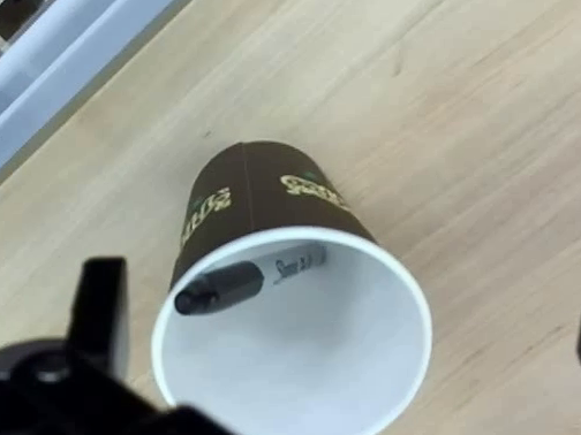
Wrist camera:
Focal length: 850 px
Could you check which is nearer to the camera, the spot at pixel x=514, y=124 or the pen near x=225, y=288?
the pen near x=225, y=288
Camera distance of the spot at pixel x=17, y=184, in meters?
about 0.344 meters
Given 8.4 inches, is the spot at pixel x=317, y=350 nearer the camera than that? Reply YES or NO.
NO
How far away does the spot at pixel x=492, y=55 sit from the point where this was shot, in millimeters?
about 347 millimeters
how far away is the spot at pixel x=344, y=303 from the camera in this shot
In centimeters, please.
about 33.1 centimeters
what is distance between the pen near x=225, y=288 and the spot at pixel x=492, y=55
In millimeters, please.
about 157 millimeters
